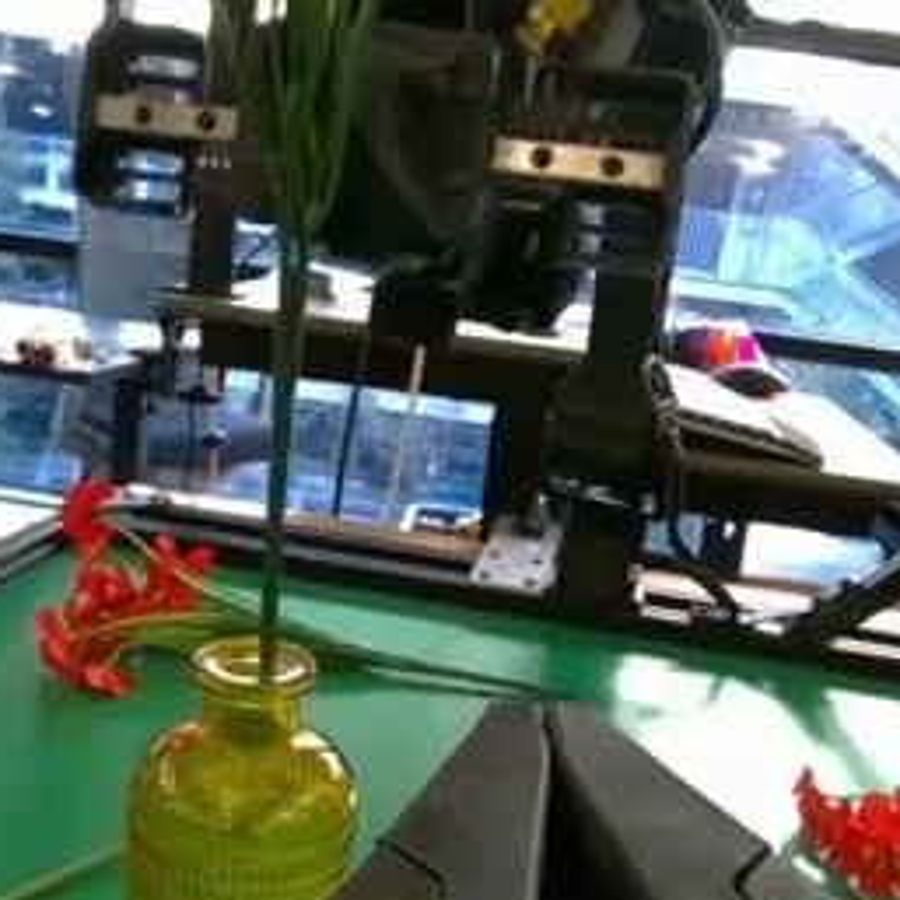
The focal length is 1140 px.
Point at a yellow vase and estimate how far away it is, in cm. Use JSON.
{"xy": [239, 835], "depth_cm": 30.9}
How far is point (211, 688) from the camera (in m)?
0.307
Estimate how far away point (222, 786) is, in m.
0.309
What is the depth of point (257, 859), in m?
0.310
